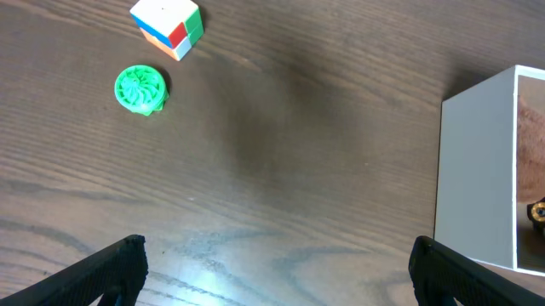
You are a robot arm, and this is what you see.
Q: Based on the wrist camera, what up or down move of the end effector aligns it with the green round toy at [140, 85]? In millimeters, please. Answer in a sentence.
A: That's 8 mm up, gripper frame.
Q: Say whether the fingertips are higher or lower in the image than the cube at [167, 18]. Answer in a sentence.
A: The fingertips are lower in the image.
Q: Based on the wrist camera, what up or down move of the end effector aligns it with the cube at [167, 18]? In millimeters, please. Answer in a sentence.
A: That's 73 mm up, gripper frame.
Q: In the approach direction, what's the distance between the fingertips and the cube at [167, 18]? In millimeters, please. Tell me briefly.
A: Approx. 245 mm.
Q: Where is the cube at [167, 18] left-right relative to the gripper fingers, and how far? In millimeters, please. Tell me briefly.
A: Maybe 110 mm left.
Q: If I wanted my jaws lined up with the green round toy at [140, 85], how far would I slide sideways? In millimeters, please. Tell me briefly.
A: 143 mm left, more or less.
